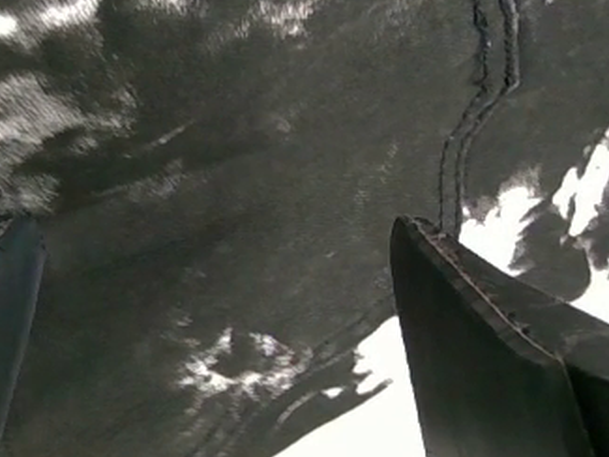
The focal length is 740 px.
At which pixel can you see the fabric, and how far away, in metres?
(216, 70), 0.152 metres

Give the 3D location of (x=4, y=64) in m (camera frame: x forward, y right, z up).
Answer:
(0.127, -0.054, 0.030)

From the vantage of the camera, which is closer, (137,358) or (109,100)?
(109,100)

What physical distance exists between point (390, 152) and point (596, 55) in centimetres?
7.6

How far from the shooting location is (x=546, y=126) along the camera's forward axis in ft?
0.752

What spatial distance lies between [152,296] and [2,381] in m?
0.056

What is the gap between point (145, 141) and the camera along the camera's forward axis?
0.153 metres

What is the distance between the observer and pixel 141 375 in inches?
7.57

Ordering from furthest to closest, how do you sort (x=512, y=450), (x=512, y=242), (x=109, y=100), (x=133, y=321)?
(x=512, y=242)
(x=133, y=321)
(x=109, y=100)
(x=512, y=450)

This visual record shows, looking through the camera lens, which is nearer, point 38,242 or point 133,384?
point 38,242

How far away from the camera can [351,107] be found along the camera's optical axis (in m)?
0.182

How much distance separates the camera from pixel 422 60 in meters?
0.186

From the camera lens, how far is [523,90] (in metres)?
0.214

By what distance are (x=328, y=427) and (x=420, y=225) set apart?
5.75 inches

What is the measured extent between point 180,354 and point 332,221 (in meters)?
0.054

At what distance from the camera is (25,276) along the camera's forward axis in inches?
5.52

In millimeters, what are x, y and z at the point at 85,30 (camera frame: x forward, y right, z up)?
(131, -41, 37)

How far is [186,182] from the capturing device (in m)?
0.166
